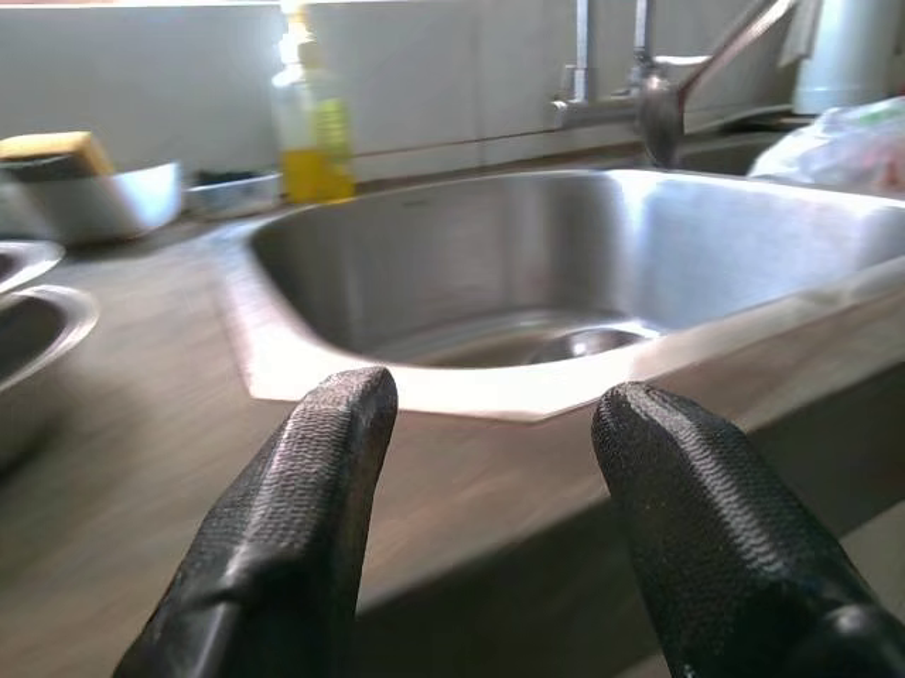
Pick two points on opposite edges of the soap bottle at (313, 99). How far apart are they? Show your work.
Real size: about 6.7 cm
Endpoints: (273, 104), (340, 97)
Size in the image = sqrt((340 - 273)^2 + (104 - 97)^2) = 67 px
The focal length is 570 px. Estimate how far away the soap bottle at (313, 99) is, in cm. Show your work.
Distance = focal length * real size / size in the image = 570 * 6.7 / 67 = 57.0 cm
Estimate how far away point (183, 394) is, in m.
0.218
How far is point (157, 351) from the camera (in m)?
0.262
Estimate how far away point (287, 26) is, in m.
0.560
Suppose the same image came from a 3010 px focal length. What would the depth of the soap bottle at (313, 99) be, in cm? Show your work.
Distance = focal length * real size / size in the image = 3010 * 6.7 / 67 = 301.0 cm
